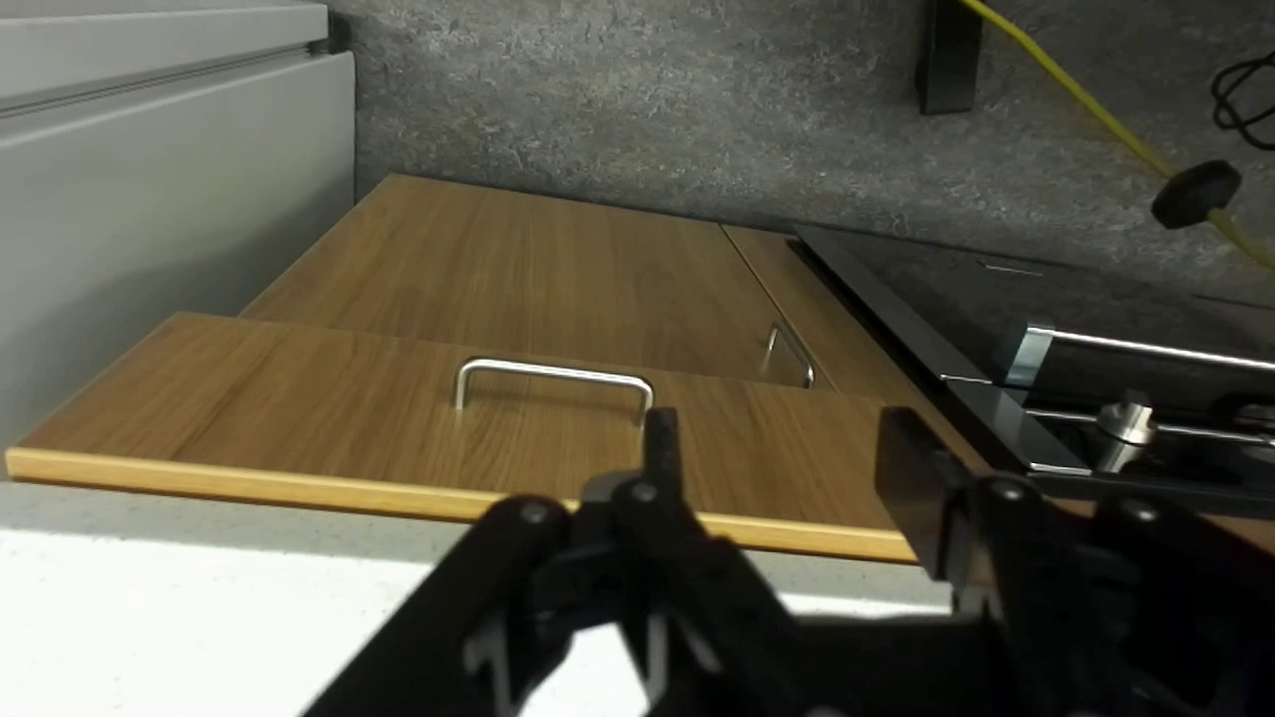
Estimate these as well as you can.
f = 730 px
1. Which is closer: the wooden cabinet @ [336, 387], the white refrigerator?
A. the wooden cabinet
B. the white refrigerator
A
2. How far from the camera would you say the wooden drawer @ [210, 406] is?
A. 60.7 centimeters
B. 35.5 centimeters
B
